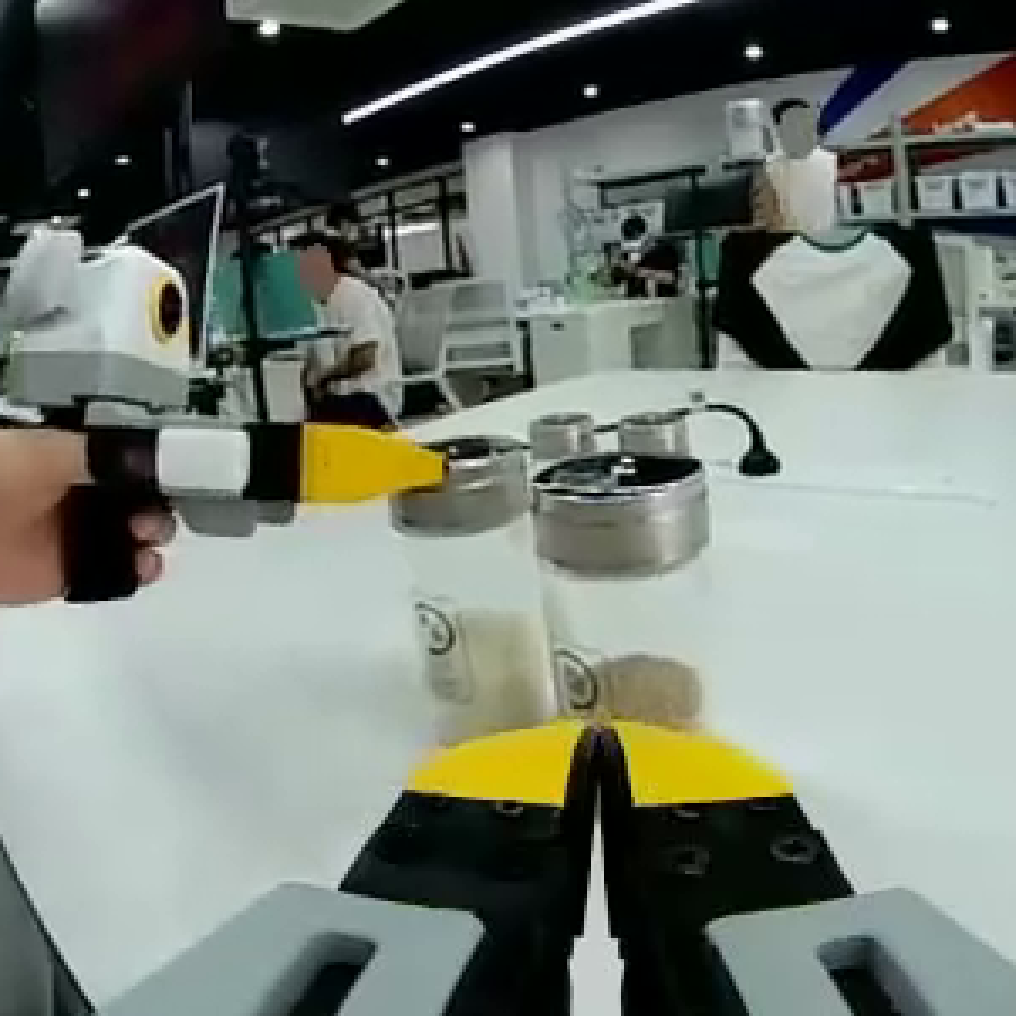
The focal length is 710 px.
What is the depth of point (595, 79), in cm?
508.6
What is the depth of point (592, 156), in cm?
528.3
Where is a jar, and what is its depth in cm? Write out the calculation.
Position in the image: (622, 521)
Edges: (545, 590), (707, 590)
Size in pixels = 707 - 545 = 162 px
Actual size ≈ 4.9 cm
Depth = focal length · actual size / size in pixels = 710 · 4.9 / 162 = 21.5 cm
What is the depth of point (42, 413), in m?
0.207
